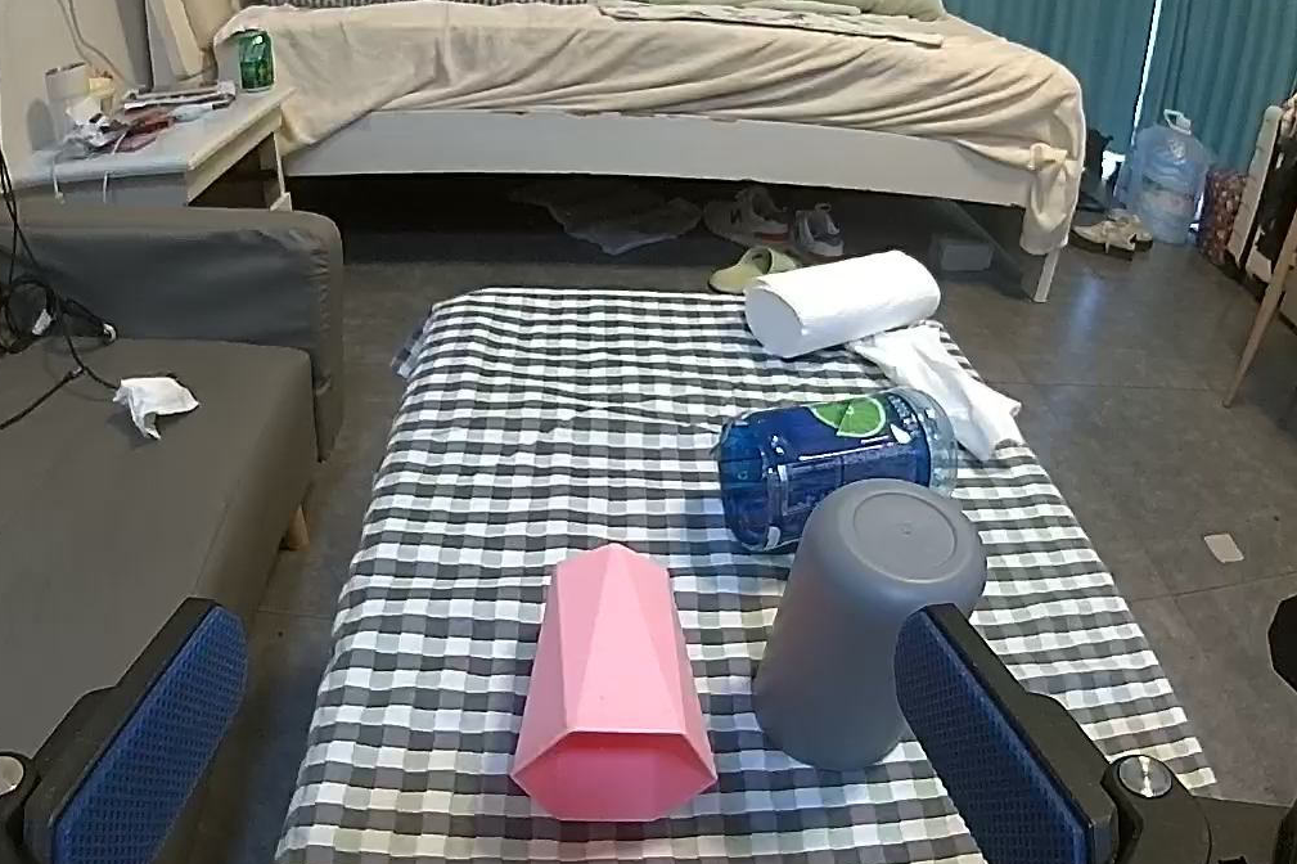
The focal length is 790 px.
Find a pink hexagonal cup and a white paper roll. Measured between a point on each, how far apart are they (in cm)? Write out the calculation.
Pink hexagonal cup: pixel (615, 741), depth ≈ 23.2 cm
White paper roll: pixel (801, 311), depth ≈ 50.6 cm
Difference in the image plane ≈ 21.2 cm
Depth difference = 50.6 - 23.2 = 27.4 cm
Straight-line distance = √(difference in the image plane² + depth difference²) = √(21.2² + 27.4²) = 34.6 cm
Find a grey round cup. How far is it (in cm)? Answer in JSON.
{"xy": [887, 549], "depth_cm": 24.1}
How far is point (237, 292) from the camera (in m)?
0.903
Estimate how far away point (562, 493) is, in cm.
40.7
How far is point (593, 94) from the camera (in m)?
1.533
